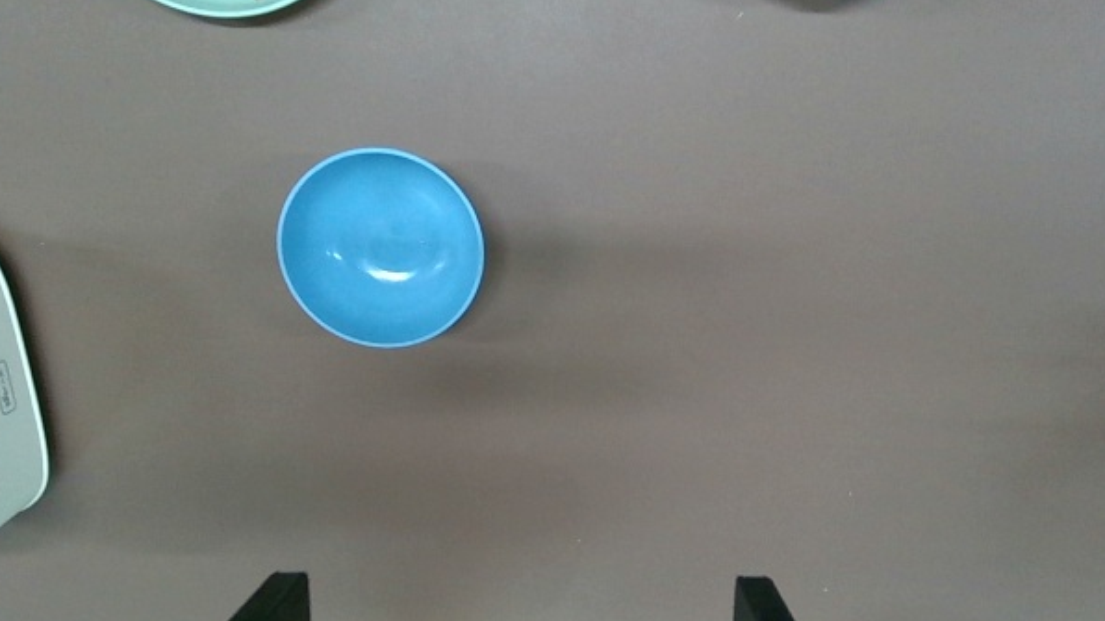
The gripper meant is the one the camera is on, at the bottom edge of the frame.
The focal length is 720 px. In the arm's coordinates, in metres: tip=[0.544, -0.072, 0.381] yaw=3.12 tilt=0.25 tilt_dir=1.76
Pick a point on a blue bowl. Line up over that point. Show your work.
Blue bowl: pixel (377, 232)
Going straight down, the gripper lands at: (527, 235)
Gap right in the picture: about -0.105 m
Gap up in the picture: about 0.009 m
Picture right, in the arm's axes = (cos(yaw), sin(yaw)) = (cos(3.12), sin(3.12)) = (-1.000, 0.022)
Picture up, in the arm's axes = (-sin(yaw), cos(yaw)) = (-0.022, -1.000)
Move = gap right * picture right + gap up * picture up = -0.105 * (-1.000, 0.022) + 0.009 * (-0.022, -1.000) = (0.105, -0.011) m
Target = tip + move = (0.544, -0.072) + (0.105, -0.011) = (0.649, -0.083) m
Distance to move = sqrt(0.105^2 + (-0.011)^2) = 0.106 m
Lined up before the move (within 0.02 m)? 0.106 >= 0.02, so no
